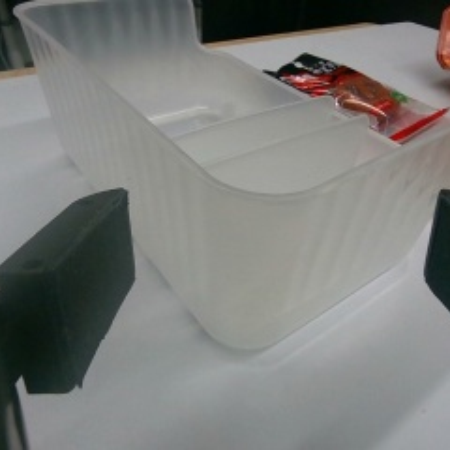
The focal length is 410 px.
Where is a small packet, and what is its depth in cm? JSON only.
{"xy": [400, 117], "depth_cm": 34.8}
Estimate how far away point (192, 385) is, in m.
0.16
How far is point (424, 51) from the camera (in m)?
0.55
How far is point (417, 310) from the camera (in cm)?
20.3
